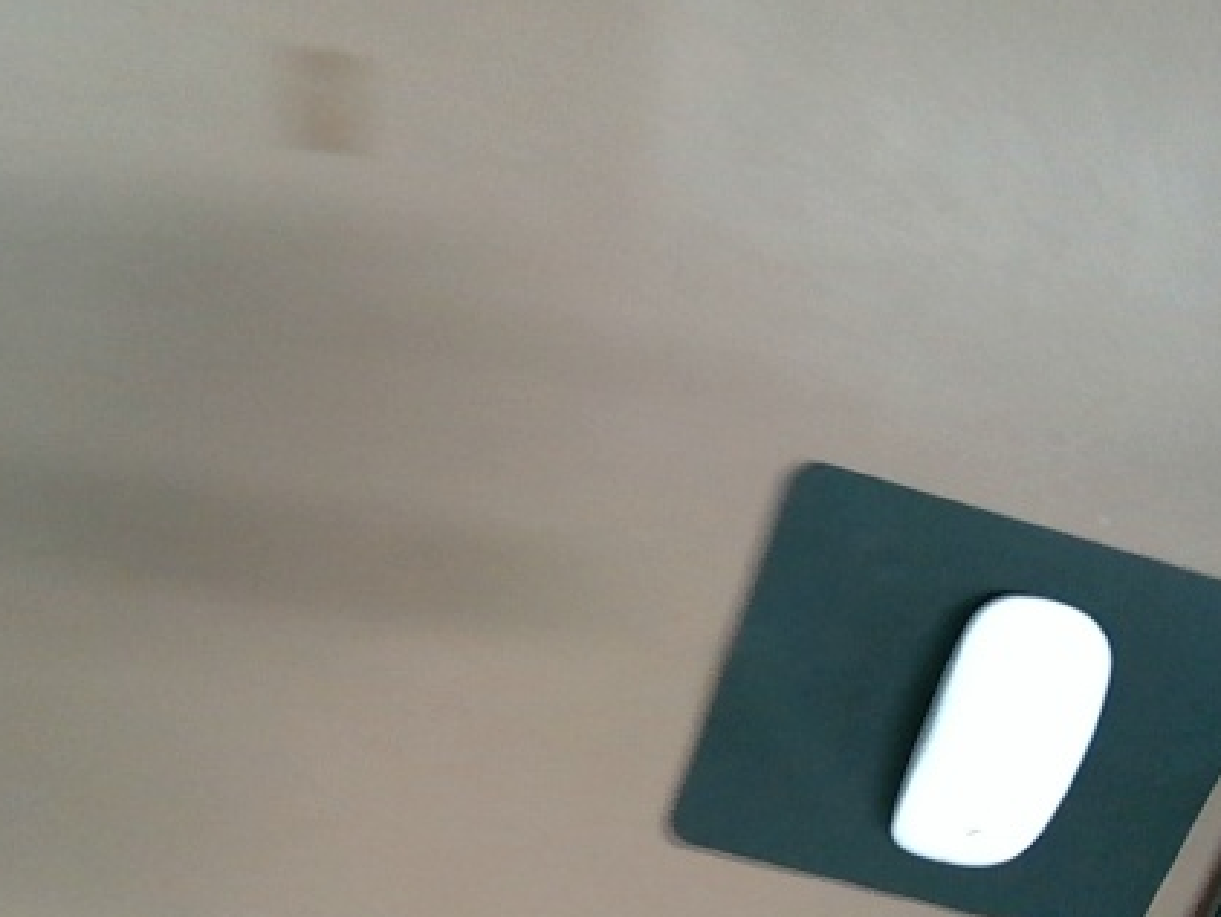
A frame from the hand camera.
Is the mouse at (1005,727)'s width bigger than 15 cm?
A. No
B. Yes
A. No

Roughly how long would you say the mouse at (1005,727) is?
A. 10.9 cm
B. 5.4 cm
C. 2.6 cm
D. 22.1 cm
A. 10.9 cm

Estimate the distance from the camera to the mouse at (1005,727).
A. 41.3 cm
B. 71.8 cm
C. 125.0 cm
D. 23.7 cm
A. 41.3 cm

